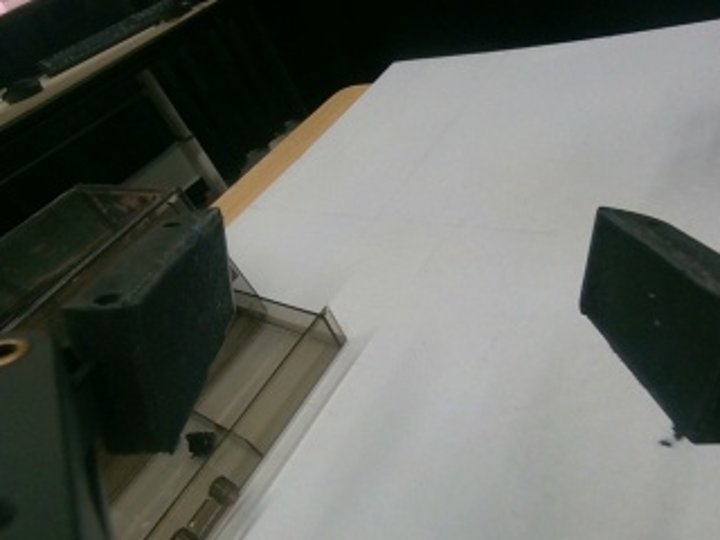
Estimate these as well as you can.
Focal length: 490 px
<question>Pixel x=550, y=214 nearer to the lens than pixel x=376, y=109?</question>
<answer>yes</answer>
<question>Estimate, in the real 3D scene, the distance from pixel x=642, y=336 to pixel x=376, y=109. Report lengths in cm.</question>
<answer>48.2</answer>
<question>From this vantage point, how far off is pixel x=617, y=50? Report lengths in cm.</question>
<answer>43.3</answer>
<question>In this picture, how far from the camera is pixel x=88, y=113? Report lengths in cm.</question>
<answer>153.0</answer>
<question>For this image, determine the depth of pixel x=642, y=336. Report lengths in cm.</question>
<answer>8.8</answer>
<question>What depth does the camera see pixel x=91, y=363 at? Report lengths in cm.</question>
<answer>7.3</answer>
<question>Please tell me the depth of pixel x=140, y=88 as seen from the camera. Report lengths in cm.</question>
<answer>162.0</answer>
